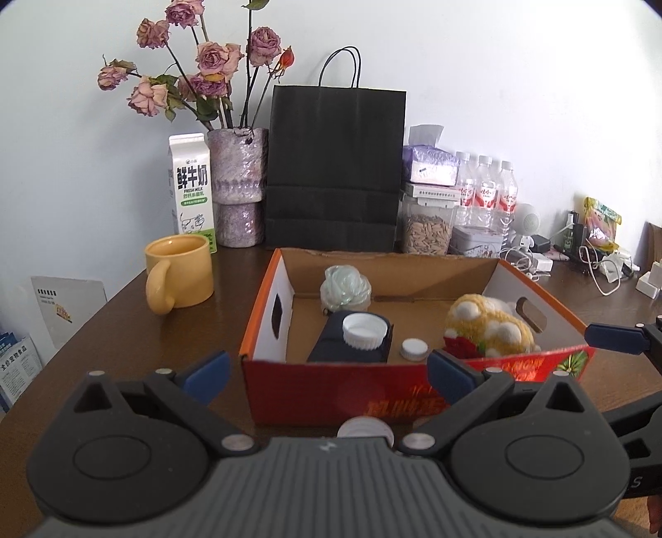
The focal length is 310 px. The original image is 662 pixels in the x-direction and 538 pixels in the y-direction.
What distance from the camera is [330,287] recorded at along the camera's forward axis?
36.2 centimetres

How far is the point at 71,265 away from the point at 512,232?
1.291 metres

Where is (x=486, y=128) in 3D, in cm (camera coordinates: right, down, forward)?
(37.7, -35.2, 60.8)

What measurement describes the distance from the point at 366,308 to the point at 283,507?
33.6 cm

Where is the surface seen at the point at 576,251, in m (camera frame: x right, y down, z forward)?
(0.685, -0.069, 0.652)

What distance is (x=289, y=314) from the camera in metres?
0.366

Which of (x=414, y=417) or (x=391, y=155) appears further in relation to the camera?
(x=391, y=155)

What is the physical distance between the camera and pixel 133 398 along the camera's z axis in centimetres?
7.7

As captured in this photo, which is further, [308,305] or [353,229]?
[353,229]

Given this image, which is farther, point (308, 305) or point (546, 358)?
point (308, 305)

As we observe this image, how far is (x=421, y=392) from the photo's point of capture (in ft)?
0.687

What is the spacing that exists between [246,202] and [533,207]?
67.2 centimetres

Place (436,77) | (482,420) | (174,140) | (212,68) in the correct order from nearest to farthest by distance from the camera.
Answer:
(482,420) < (212,68) < (174,140) < (436,77)

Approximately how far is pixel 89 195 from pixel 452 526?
0.967 metres

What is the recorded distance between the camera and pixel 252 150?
0.536 m

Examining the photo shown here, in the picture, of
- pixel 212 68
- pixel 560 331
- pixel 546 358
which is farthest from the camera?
pixel 212 68

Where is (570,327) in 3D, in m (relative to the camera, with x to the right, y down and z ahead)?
(0.261, 0.055, 0.255)

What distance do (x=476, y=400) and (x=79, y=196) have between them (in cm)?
99.0

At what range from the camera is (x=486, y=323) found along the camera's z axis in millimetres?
273

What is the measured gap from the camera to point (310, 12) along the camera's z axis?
1.641 ft

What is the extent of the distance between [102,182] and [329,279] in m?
0.719

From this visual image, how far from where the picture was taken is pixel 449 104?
588 millimetres

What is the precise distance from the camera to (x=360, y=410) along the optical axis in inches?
8.47
